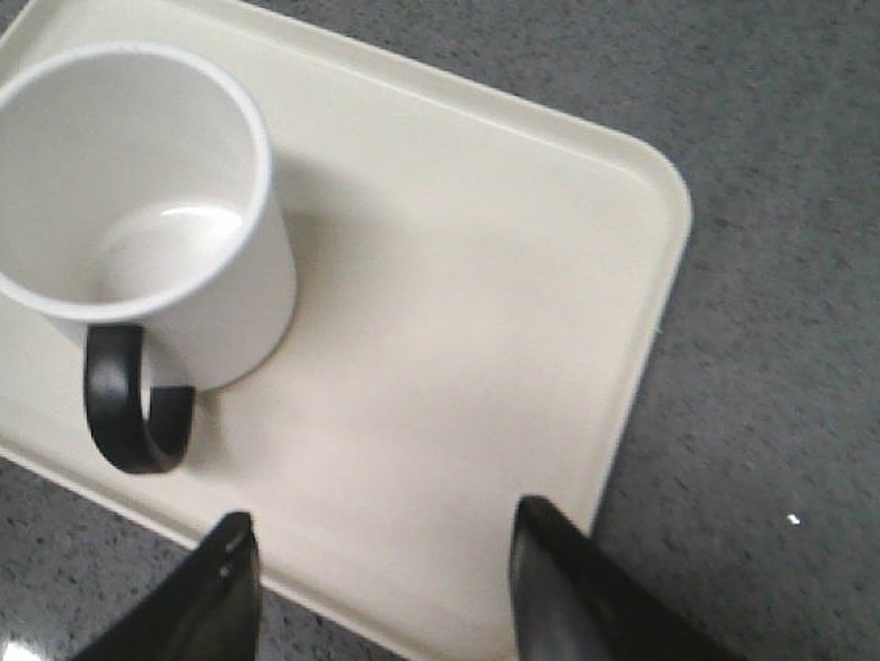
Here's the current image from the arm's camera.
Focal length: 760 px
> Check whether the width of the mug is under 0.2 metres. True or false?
true
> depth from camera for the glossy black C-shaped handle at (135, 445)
~0.225 metres
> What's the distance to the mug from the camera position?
~0.288 metres
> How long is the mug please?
~0.118 metres
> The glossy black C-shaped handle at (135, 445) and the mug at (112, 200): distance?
~0.109 metres
